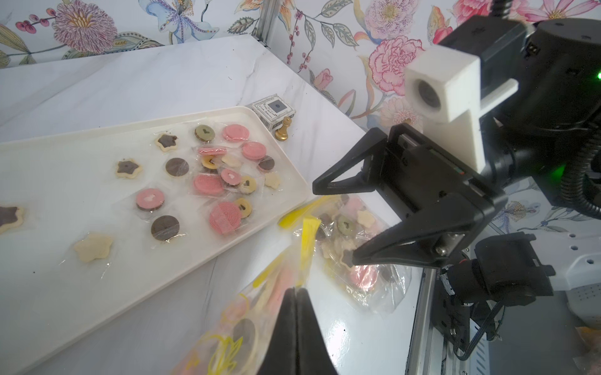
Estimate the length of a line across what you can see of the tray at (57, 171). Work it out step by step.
True size ≈ 22.6 cm
Edges: (66, 133), (160, 289)
Size in the image = √((160 - 66)² + (289 - 133)²) = 182 px
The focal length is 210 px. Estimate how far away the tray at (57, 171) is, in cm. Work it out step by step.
Distance from the camera = focal length · true size / size in the image = 210 · 22.6 / 182 = 26.1 cm
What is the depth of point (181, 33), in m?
0.504
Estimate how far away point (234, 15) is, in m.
0.587
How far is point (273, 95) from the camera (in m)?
0.494
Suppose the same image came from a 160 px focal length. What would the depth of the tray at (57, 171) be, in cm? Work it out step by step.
Distance from the camera = focal length · true size / size in the image = 160 · 22.6 / 182 = 19.9 cm
